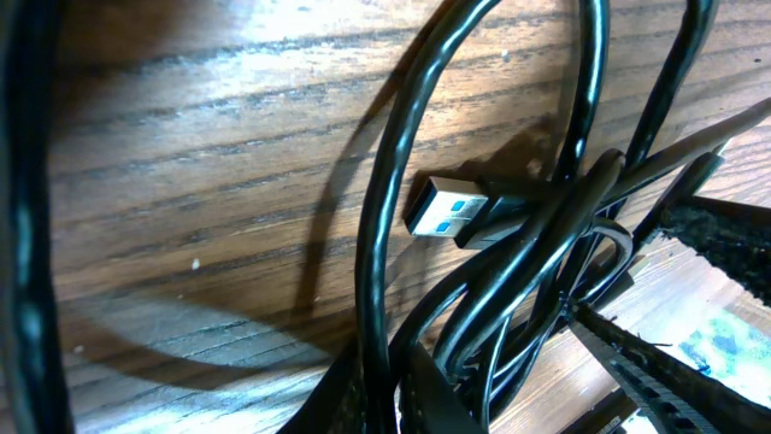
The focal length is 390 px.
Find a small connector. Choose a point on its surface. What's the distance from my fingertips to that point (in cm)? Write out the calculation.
Where the fingertips would meet: at (382, 356), depth ~ 9.5 cm
Small connector: at (451, 200), depth ~ 7.5 cm
Ahead = object depth - fingertip depth = 7.5 - 9.5 = -2.0 cm
Right of the fingertips ~ 1.3 cm
Down from the fingertips ~ -3.7 cm
Straight-line distance = sqrt(ahead**2 + right**2 + down**2) = sqrt((-2.0)**2 + 1.3**2 + (-3.7)**2) = 4.4 cm
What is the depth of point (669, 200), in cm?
12.8
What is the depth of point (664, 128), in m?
0.124
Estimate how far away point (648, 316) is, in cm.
31.7
